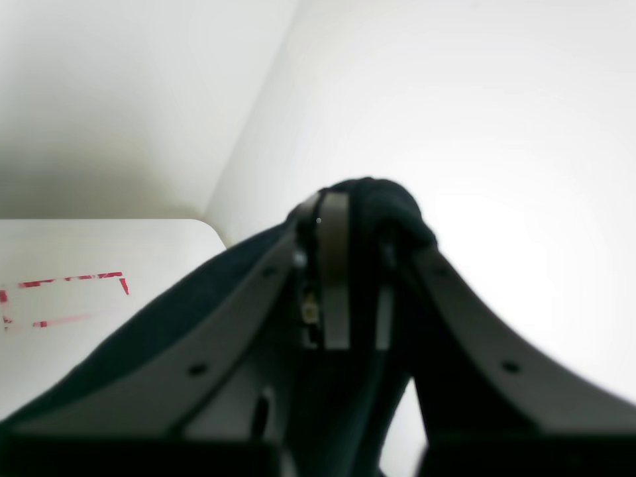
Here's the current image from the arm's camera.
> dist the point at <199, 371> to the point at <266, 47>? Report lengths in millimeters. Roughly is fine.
852 millimetres
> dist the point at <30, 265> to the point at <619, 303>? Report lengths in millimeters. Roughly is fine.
839 millimetres
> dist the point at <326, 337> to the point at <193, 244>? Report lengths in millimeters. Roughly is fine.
755 millimetres
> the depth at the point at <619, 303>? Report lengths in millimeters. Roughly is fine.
416 millimetres
